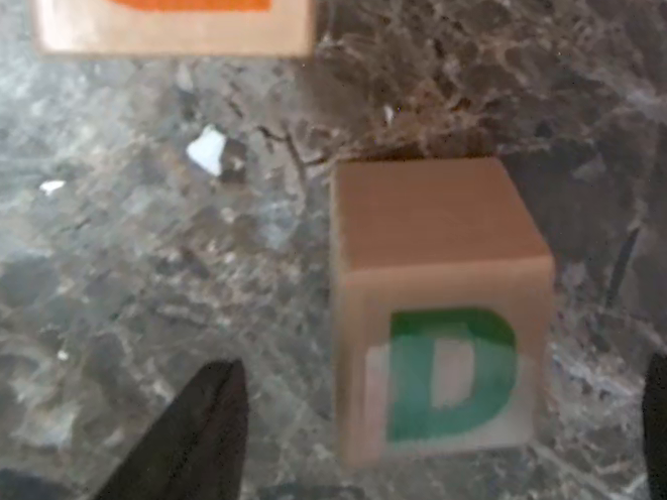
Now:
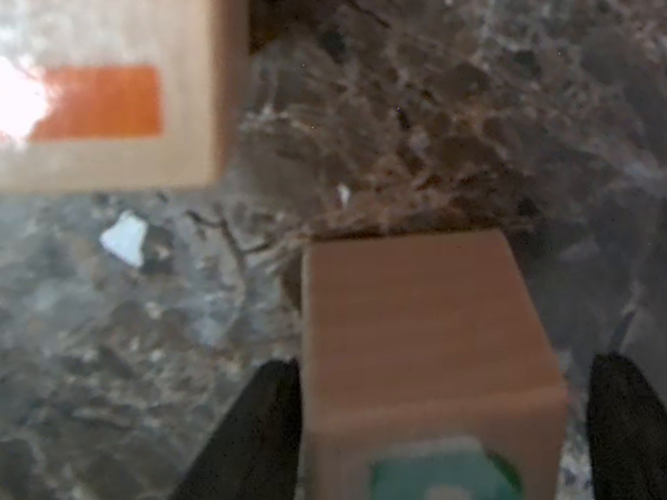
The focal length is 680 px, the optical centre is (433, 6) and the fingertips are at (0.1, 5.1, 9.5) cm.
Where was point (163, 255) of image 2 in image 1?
[238, 166]
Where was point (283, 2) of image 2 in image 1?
out of view
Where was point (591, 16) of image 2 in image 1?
out of view
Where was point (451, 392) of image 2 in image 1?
[455, 258]
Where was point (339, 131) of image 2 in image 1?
[385, 58]
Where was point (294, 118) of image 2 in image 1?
[348, 45]
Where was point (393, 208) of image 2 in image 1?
[429, 127]
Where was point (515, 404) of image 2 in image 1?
[508, 270]
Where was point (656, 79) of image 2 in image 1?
[651, 15]
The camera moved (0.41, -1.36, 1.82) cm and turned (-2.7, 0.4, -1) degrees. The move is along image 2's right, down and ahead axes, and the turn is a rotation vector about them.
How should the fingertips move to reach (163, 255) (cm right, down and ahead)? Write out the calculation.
Same point in image 1: (238, 166)
Lens distortion: small
With the camera's turn undone = (238, 166) rotated by (2.7, -0.4, 1) degrees = (232, 129)
Shift in y = 129 − 255 = -126 px
Pixels from centre = 129 − 6 = 123 px
Depth = (focal length × move down − pixels from centre × move ahead) ÷ shift = (680 × (-1.36) − 123 × 1.82) ÷ (-126) = (-924.8 − 223.86) ÷ (-126) = -1148.66 ÷ (-126) = 9.1 cm
Right of the camera ≈ -3.6 cm
Down from the camera ≈ 3.1 cm
From the fingertips = (right, down, depth) − fingertips = (-3.6, 3.1, 9.1) − (0.1, 5.1, 9.5) = (-3.7, -2.0, -0.4) cm
Is that point where the fingertips would close? no
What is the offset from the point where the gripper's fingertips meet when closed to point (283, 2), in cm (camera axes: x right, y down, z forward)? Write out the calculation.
Same point in image 1: out of view, so can't triangulate
Estimated depth ≈ 8.6 cm
Right of the camera = (x − centre x) × depth ÷ focal length = (283 − 433) × 8.6 ÷ 680 = -1.9 cm
Down from the camera = (y − centre y) × depth ÷ focal length = (2 − 6) × 8.6 ÷ 680 = -0.1 cm
From the fingertips = (right, down, depth) − fingertips = (-1.9, -0.1, 8.6) − (0.1, 5.1, 9.5) = (-2.0, -5.2, -0.9) cm
Is that point where the fingertips would close? no
